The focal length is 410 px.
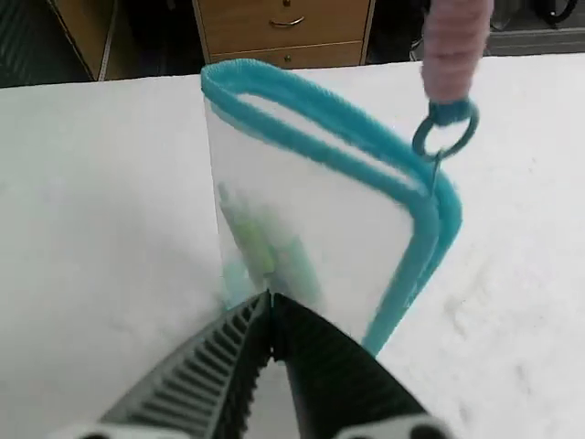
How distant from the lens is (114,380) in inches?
12.50

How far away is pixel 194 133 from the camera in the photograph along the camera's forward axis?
1.449 ft

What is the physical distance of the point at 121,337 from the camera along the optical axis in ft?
1.096

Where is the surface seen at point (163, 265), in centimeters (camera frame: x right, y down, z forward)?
(-11.3, 3.8, 36.3)

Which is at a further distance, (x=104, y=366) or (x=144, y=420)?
(x=104, y=366)

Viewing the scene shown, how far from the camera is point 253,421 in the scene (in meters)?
0.298

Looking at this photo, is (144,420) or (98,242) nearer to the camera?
(144,420)

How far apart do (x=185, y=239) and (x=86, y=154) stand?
0.162m

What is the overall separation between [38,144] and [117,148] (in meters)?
0.092

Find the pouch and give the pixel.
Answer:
(320, 210)

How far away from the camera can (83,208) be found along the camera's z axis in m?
0.401

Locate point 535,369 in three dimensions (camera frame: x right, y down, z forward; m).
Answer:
(0.177, 0.108, 0.302)

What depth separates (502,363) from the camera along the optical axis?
1.004 feet

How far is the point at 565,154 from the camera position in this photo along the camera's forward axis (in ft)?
1.295

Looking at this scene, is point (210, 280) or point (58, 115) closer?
point (210, 280)

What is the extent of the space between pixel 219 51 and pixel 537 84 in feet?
3.583

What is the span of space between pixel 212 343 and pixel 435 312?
0.864ft

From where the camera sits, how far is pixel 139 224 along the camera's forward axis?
0.386m
